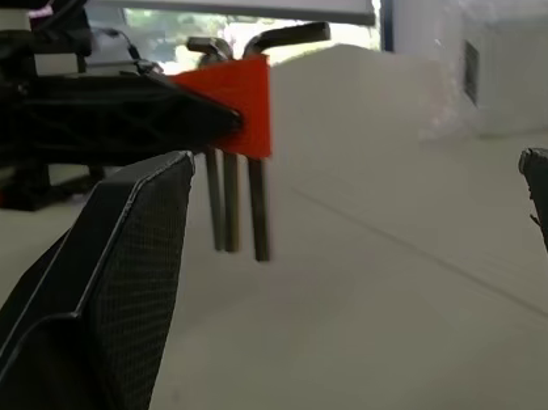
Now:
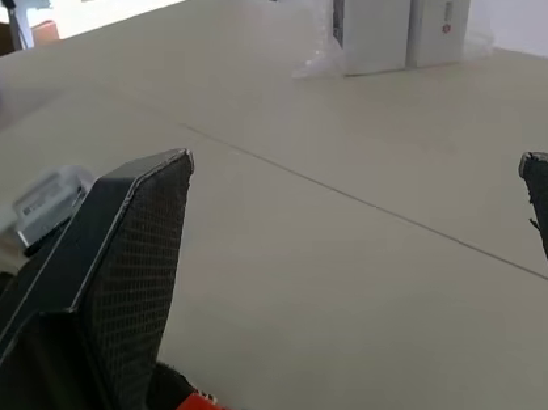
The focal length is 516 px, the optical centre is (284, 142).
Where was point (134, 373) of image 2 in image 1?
on the gripper
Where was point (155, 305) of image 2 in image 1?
on the gripper
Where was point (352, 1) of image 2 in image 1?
[488, 54]
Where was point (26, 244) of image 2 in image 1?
hidden
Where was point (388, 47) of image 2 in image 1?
[532, 105]
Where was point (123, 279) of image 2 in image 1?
on the gripper
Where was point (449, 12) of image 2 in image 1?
out of view
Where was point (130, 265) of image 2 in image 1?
on the gripper
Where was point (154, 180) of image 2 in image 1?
on the gripper
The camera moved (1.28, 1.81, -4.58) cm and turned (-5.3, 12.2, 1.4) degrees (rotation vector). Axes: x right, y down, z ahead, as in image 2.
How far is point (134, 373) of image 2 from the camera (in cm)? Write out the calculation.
In image 1: it moves with the camera, so can't triangulate
Depth by eye ~ 7.0 cm
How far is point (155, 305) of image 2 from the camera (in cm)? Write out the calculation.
In image 1: it moves with the camera, so can't triangulate
Depth by eye ~ 7.8 cm
